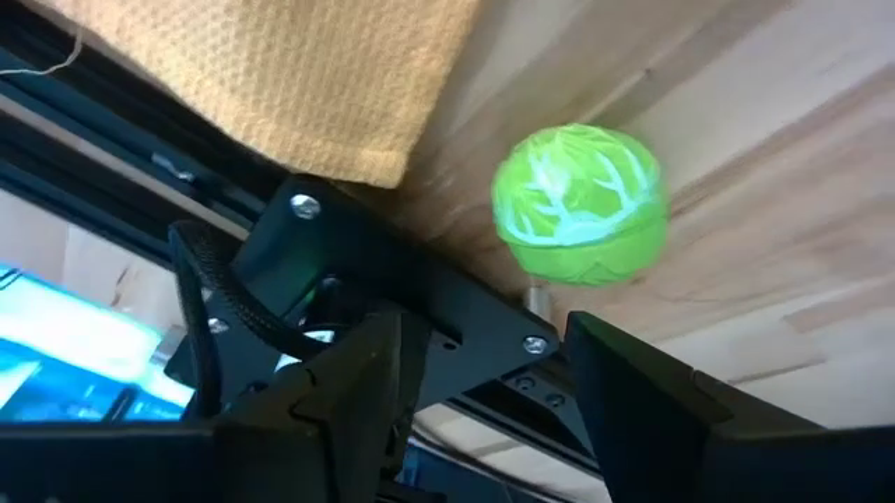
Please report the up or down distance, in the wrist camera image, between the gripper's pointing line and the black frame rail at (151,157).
3.5 centimeters up.

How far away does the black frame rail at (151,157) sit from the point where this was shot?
15.3 centimeters.

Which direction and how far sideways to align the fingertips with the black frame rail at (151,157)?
11.2 centimeters left.

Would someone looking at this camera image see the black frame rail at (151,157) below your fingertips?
No.

